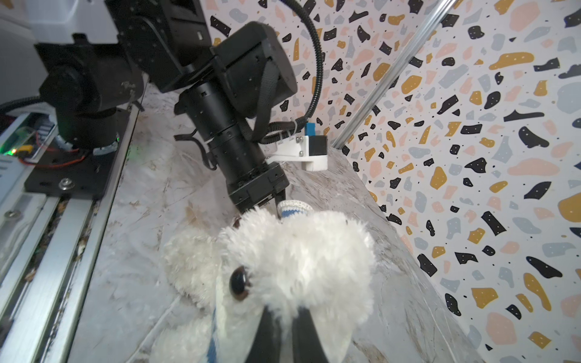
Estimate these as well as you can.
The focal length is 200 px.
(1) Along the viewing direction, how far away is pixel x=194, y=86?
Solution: I'd say 218 millimeters.
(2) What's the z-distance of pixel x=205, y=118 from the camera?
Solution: Roughly 221 millimeters.
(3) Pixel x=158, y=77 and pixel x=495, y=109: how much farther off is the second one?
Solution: About 336 millimeters.
